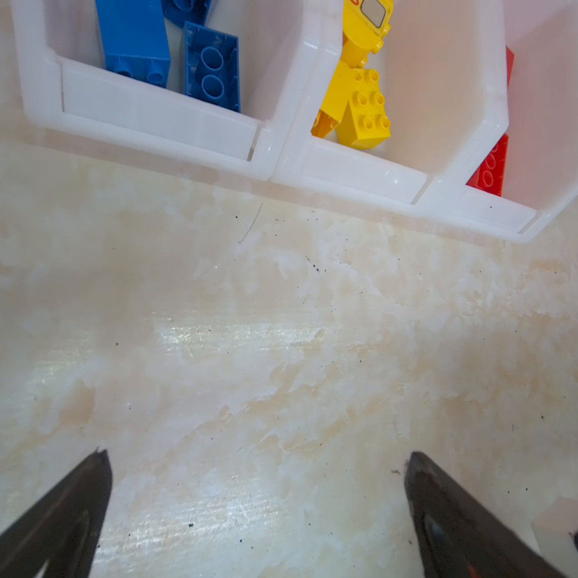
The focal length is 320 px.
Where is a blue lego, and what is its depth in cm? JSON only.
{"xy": [134, 34], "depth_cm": 16.0}
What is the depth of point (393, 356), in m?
0.25
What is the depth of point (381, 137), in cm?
23.4
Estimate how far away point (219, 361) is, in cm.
19.5
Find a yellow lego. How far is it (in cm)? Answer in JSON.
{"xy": [355, 53], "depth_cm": 22.2}
